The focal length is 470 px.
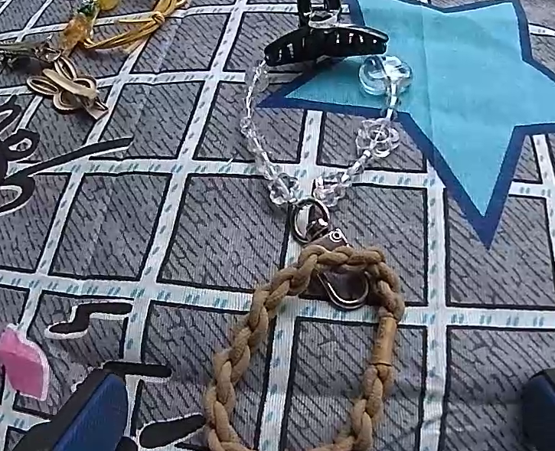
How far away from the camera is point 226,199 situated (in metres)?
0.141

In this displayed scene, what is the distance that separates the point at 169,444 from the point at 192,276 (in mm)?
46

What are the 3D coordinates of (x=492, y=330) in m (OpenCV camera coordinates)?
(0.056, 0.028, 0.113)

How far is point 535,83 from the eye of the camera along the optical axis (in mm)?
157

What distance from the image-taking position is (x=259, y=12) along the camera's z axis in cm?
18.7

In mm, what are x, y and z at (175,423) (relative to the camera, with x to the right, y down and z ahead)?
(-26, 49, 109)

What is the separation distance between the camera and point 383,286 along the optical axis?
11.6cm

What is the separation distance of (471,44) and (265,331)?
140 mm

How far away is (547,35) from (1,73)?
25.2 cm

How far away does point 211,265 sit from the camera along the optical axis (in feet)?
0.426

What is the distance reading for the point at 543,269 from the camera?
120 millimetres

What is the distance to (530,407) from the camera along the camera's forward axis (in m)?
0.098

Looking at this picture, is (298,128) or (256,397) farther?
(298,128)

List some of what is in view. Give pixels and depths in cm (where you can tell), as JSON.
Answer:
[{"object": "clear bead chain", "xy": [322, 148]}, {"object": "pink scrap", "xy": [24, 358], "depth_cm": 12.1}]

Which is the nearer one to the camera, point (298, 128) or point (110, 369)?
point (110, 369)

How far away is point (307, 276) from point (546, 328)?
0.068 m

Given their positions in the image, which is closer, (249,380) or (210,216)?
(249,380)

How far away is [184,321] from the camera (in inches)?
4.83
